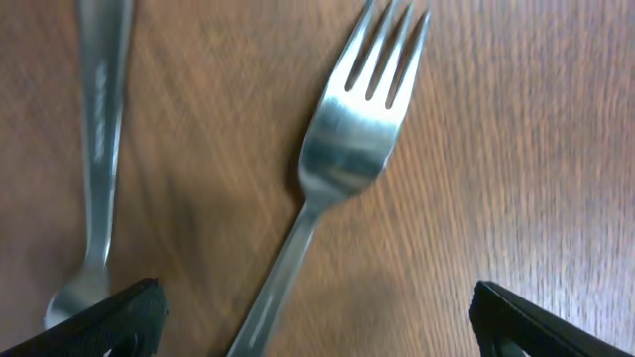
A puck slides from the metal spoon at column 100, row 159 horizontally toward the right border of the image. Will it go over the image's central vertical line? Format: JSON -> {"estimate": "yes"}
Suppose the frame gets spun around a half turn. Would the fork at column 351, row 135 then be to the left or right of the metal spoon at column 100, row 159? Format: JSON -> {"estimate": "left"}
